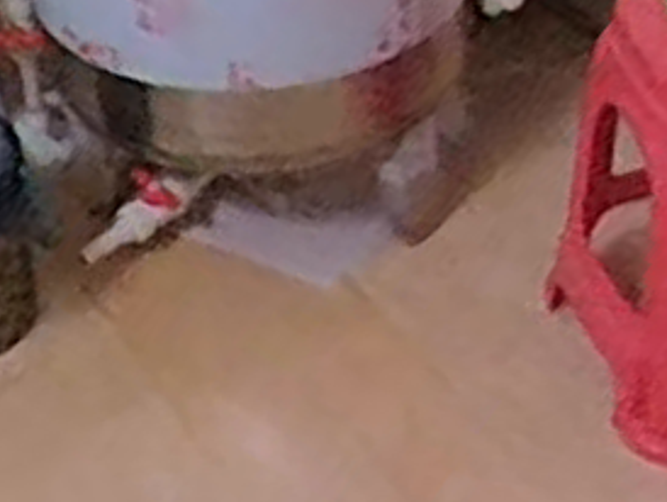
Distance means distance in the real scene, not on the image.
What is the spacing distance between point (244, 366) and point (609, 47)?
1.941ft

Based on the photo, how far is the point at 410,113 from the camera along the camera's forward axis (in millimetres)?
1977

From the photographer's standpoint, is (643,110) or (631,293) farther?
(631,293)

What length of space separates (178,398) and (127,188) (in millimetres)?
302

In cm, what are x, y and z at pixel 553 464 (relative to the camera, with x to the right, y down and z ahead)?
(24.9, 24.1, 180.3)

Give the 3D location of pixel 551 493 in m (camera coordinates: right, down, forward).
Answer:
(0.240, 0.266, 1.757)

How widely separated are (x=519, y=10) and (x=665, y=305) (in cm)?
44.3

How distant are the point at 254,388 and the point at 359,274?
189 mm

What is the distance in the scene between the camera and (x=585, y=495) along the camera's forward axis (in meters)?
1.743

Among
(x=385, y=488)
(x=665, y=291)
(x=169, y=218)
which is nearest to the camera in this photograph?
(x=385, y=488)

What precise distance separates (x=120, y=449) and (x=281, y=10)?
0.554m

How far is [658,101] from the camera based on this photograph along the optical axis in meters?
1.648

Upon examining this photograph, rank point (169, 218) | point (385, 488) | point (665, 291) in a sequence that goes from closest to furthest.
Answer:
point (385, 488) < point (665, 291) < point (169, 218)

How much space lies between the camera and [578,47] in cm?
208.7

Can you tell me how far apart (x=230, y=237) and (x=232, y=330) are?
153 mm

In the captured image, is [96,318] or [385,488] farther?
[96,318]

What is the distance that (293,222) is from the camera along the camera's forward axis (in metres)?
2.034

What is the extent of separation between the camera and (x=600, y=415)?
72.29 inches

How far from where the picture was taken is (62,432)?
6.284 ft

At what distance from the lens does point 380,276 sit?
6.395 ft

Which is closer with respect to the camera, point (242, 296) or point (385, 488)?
point (385, 488)

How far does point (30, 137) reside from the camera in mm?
2201

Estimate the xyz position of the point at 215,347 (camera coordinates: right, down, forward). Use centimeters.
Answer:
(-14.2, 11.6, 193.7)
